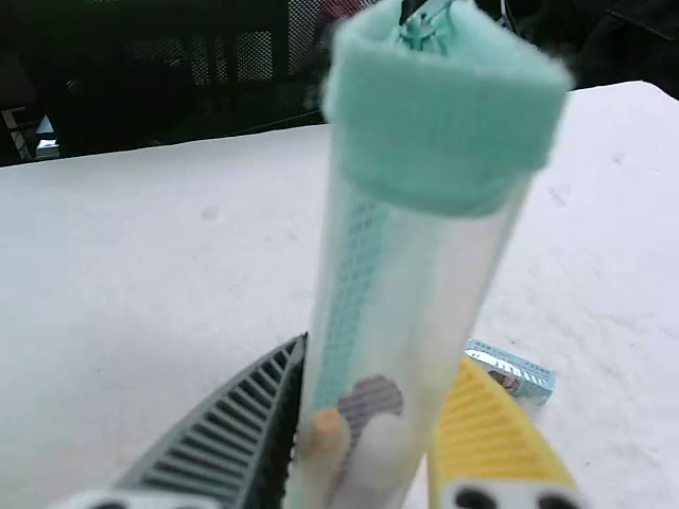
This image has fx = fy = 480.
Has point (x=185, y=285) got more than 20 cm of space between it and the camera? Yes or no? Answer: yes
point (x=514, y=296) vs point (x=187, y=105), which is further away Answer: point (x=187, y=105)
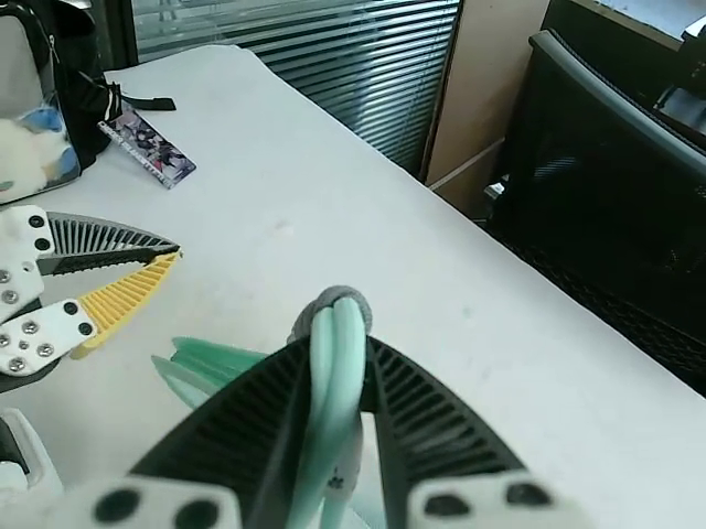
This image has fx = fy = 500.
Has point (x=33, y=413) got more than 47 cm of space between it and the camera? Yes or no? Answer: no
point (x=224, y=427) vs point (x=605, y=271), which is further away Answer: point (x=605, y=271)
